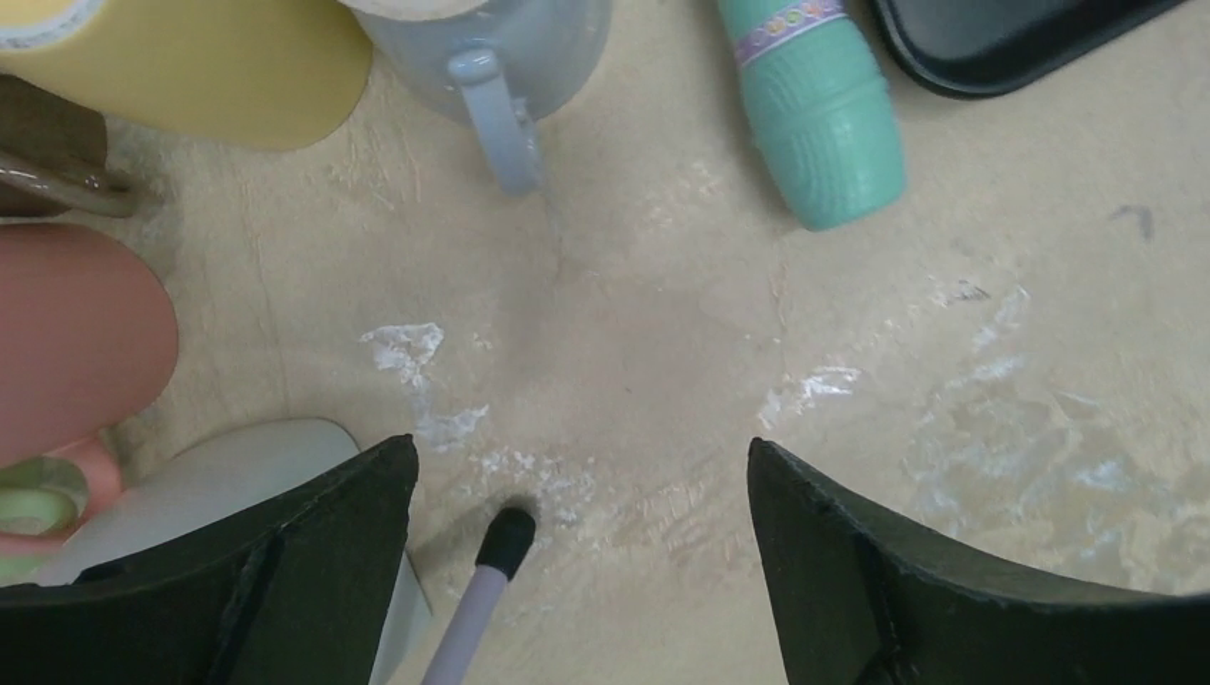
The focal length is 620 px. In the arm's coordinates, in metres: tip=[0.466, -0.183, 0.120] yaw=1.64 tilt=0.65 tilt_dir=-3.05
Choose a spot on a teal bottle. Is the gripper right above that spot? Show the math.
Teal bottle: pixel (812, 84)
Where the gripper would land: (595, 359)
Gap right in the picture ~ 0.068 m
Gap up in the picture ~ 0.098 m
Picture right, in the arm's axes = (cos(yaw), sin(yaw)) = (cos(1.64), sin(1.64)) = (-0.069, 0.998)
Picture up, in the arm's axes = (-sin(yaw), cos(yaw)) = (-0.998, -0.069)
Move = gap right * picture right + gap up * picture up = 0.068 * (-0.069, 0.998) + 0.098 * (-0.998, -0.069) = (-0.102, 0.061) m
Target = tip + move = (0.466, -0.183) + (-0.102, 0.061) = (0.364, -0.122) m
Length of the move = sqrt((-0.102)**2 + 0.061**2) = 0.119 m
Lined up (within 0.02 m)? 0.119 >= 0.02, so no
